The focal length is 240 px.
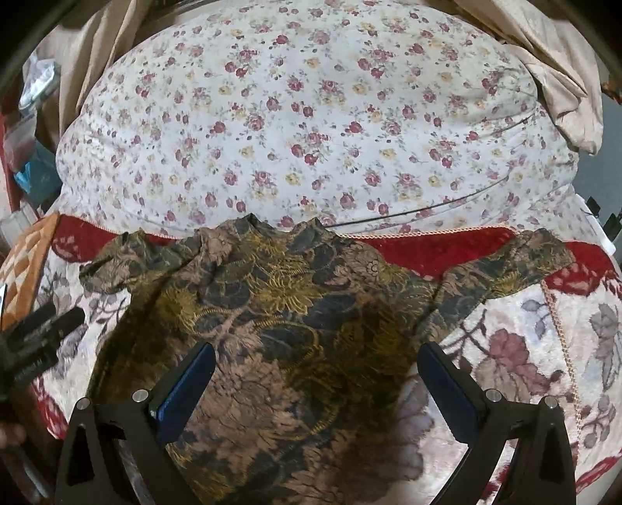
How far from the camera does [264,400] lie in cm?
22.0

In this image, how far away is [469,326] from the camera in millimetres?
272

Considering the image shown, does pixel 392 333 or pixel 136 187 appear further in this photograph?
pixel 136 187

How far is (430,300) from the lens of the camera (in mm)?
316

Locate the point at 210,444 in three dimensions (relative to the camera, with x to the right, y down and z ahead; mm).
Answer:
(-104, 173, 182)

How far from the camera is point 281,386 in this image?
0.231 metres

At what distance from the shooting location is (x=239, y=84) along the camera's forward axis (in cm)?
33.2

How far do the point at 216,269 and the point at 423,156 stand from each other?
416 millimetres

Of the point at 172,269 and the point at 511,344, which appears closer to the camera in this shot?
the point at 511,344

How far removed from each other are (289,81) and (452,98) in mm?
320

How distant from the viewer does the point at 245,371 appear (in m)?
0.242

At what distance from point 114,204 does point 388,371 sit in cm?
68.3

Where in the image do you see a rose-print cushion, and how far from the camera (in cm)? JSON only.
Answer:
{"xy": [311, 116], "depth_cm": 36.6}

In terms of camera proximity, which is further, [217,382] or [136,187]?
[136,187]

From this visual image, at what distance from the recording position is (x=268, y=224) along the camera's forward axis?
439 mm

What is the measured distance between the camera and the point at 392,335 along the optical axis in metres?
0.275

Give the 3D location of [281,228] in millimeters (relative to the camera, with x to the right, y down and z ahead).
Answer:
(-58, -88, 443)

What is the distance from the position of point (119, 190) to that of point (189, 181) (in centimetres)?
23.0
